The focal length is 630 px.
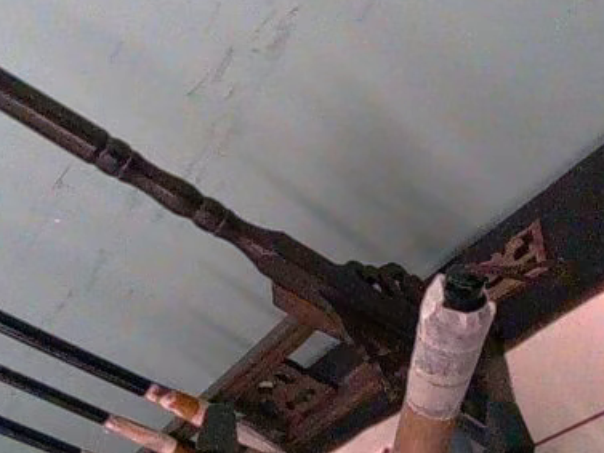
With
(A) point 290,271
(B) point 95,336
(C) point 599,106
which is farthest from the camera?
(B) point 95,336

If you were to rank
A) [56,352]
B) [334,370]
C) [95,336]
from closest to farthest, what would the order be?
[56,352]
[334,370]
[95,336]

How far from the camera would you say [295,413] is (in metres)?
0.32

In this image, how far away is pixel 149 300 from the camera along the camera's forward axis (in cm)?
46.1

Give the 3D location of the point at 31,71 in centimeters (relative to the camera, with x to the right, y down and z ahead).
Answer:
(-14.3, -8.2, 34.0)

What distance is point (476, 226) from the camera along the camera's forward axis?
0.38 metres

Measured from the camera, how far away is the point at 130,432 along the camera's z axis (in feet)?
1.05

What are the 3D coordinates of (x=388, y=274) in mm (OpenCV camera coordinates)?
(40, 22, 289)

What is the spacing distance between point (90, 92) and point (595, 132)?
0.27 metres

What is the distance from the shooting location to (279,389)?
30.6 centimetres

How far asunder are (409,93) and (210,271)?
188mm

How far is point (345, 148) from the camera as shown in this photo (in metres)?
0.35

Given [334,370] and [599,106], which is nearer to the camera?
[599,106]

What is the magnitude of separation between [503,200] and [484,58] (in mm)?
93

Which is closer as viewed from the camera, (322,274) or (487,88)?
(322,274)

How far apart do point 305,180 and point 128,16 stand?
129mm

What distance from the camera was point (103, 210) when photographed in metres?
0.41

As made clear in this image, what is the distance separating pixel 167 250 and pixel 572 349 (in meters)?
0.26

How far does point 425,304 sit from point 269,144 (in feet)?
0.77

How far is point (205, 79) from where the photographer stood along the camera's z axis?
33.2 cm

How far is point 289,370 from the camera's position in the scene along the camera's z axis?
29.6cm

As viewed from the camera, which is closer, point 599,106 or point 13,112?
point 13,112

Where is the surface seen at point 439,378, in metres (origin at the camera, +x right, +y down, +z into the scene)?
(0.030, 0.033, 0.136)
